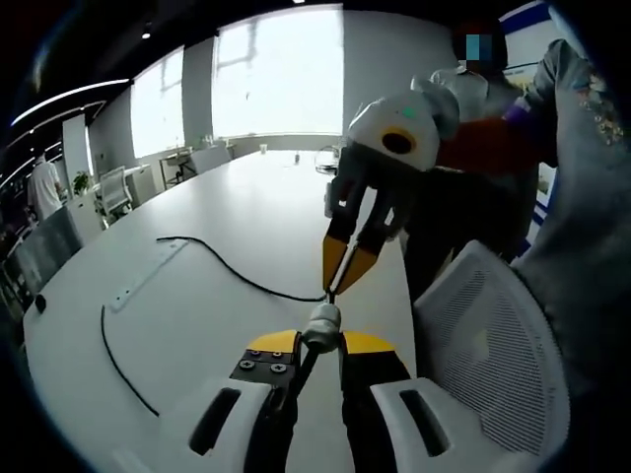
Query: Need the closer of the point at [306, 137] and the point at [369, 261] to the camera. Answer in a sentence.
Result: Of the point at [306, 137] and the point at [369, 261], nearest the camera position is the point at [369, 261].
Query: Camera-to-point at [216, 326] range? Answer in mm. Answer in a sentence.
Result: Along the camera's viewing axis, the point at [216, 326] is 298 millimetres out.
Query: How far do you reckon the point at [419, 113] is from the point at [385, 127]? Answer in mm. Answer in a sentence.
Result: The point at [419, 113] and the point at [385, 127] are 29 millimetres apart.
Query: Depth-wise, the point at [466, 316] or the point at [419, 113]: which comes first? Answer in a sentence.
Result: Of the point at [466, 316] and the point at [419, 113], nearest the camera position is the point at [419, 113].
